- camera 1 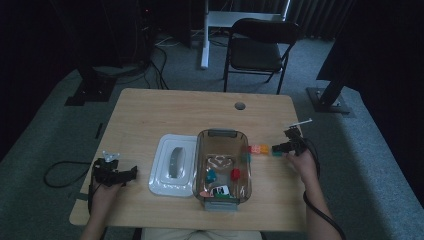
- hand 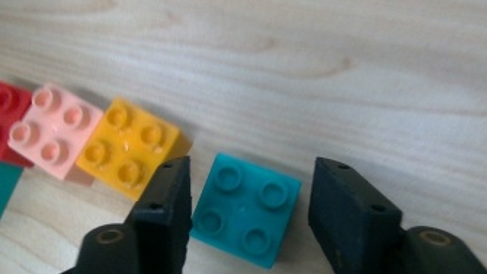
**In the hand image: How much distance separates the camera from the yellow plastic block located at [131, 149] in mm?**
120 mm

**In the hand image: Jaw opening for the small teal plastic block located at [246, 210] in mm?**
32 mm

